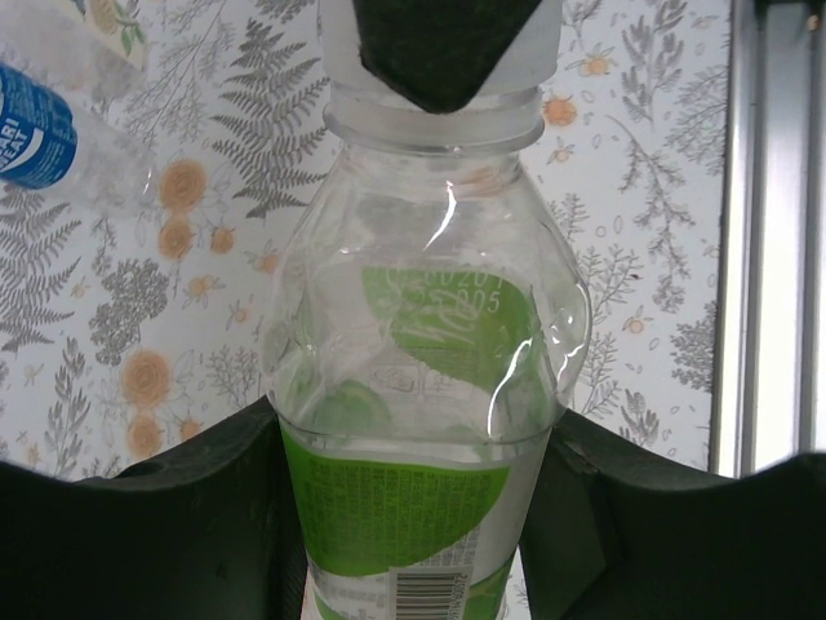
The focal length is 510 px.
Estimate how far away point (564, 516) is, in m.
0.084
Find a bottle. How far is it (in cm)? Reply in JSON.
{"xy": [61, 151], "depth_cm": 30.5}
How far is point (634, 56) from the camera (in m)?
0.324
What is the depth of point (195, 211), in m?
0.376
